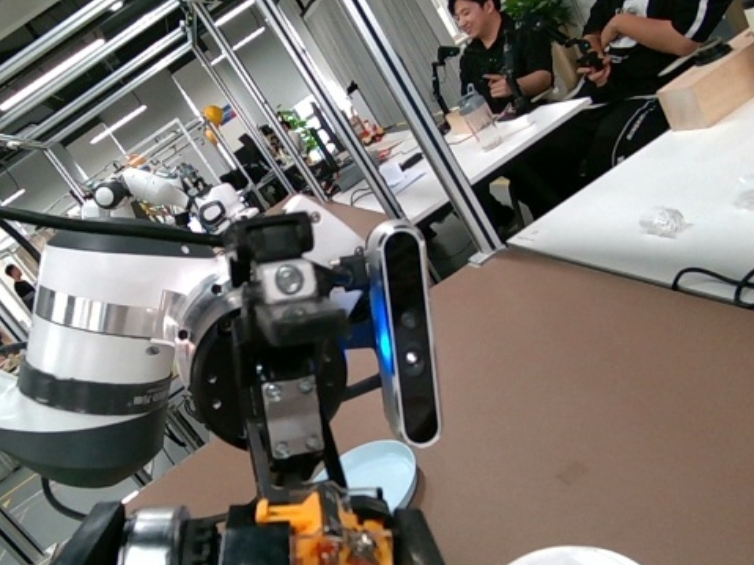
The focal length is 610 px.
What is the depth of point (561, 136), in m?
2.080
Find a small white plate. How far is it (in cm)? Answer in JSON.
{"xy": [383, 466], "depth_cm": 82.6}
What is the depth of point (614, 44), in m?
2.195
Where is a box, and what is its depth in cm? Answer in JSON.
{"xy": [701, 96], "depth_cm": 116.7}
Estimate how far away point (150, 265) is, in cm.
33.1
